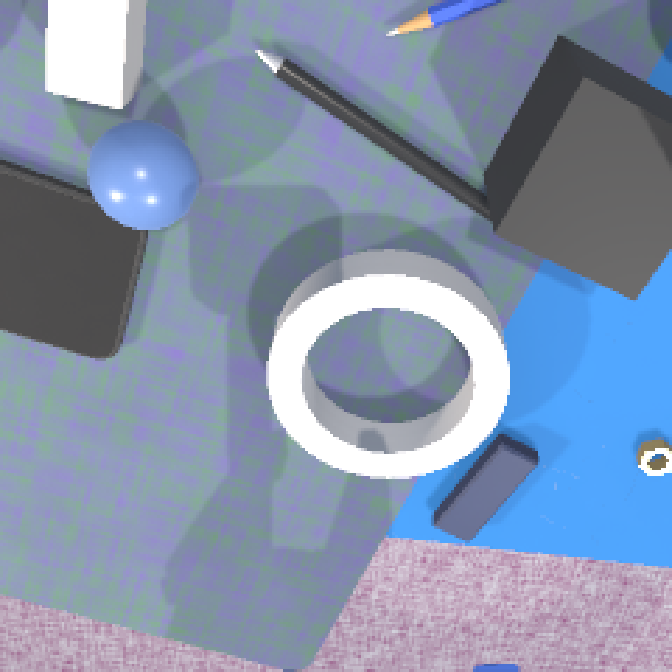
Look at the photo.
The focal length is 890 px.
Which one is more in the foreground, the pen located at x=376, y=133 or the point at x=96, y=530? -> the pen located at x=376, y=133
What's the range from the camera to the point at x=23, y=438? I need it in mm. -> 448 millimeters
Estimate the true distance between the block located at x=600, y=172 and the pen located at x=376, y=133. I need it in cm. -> 9.3 centimeters
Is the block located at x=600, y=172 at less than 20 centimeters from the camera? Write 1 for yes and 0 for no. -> 0
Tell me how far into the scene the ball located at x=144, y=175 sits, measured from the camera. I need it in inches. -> 13.2 inches
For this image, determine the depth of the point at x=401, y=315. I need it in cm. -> 39.7 centimeters
